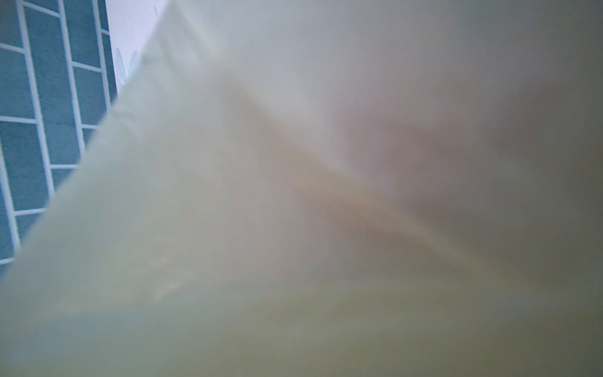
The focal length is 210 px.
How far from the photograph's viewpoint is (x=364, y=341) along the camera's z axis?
0.105 metres

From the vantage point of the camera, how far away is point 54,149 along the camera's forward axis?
0.339 m

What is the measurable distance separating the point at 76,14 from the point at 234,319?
52.9 cm

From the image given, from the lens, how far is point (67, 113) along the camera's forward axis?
13.64 inches

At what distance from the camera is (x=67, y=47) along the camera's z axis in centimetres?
34.3

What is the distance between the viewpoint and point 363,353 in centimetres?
10.4

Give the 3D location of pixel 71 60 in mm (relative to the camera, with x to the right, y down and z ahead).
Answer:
(-385, -210, 347)

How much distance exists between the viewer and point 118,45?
313 millimetres

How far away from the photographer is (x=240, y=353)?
0.074 m

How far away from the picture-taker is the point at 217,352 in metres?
0.126

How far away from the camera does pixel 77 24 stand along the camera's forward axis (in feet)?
1.150

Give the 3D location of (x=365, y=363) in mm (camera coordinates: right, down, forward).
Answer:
(28, 75, 101)

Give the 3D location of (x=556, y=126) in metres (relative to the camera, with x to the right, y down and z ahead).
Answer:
(0.073, -0.019, 0.062)
